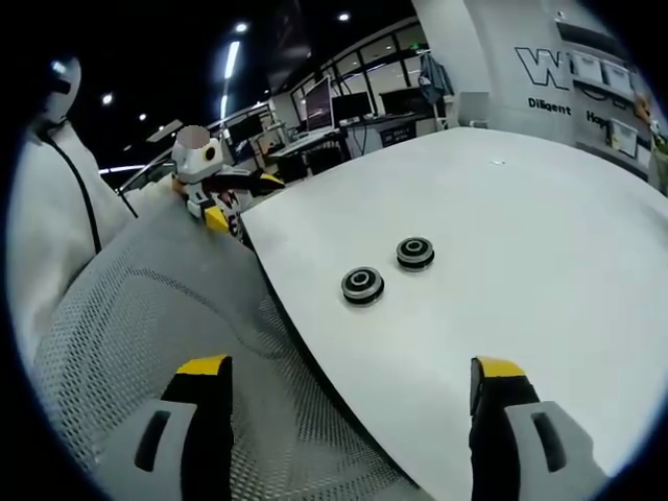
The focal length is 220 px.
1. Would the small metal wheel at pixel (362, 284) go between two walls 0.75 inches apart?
No
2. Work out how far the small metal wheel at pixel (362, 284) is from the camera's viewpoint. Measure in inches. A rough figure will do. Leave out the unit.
8
